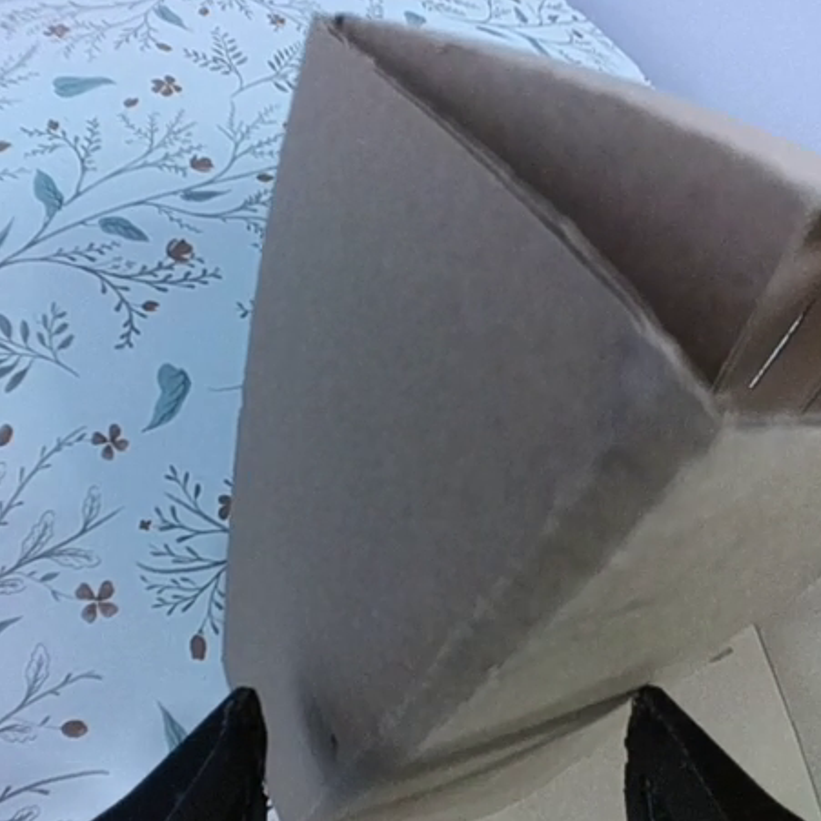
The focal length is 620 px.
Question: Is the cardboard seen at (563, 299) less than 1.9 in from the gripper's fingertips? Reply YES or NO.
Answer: NO.

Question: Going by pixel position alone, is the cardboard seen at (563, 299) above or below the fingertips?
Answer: Above.

